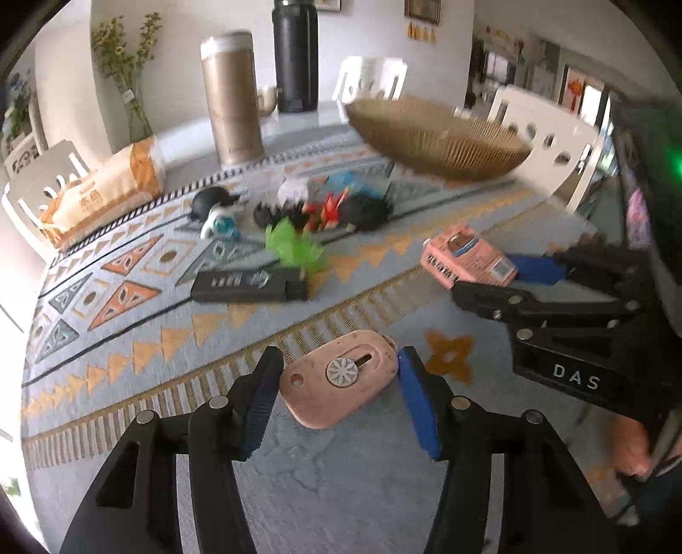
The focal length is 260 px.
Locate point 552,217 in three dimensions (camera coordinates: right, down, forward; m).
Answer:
(0.290, -0.091, 0.259)

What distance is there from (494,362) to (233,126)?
0.372 m

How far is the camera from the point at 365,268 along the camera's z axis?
190 millimetres

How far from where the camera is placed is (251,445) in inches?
2.74

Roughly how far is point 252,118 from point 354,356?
0.330 metres

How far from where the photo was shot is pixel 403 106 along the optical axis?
14.80 inches

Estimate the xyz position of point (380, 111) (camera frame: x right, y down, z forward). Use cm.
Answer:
(7.1, -28.8, 36.4)

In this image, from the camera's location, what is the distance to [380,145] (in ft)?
0.869

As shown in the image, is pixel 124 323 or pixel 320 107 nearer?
pixel 124 323

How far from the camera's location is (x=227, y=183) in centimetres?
29.1

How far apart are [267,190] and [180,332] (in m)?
0.183

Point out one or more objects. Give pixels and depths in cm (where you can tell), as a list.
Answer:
- black flask (296, 56)
- green toy (294, 252): 17.7 cm
- gold flask (232, 98): 24.9 cm
- black box (247, 284): 16.4 cm
- tissue pack (102, 192)

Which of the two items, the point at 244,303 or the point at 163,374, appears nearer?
the point at 163,374

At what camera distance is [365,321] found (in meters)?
0.160

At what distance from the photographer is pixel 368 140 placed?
27.9 cm

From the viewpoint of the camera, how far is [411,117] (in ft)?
1.265

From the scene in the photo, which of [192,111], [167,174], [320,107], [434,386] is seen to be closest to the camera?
[434,386]

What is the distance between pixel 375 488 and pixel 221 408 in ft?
0.271
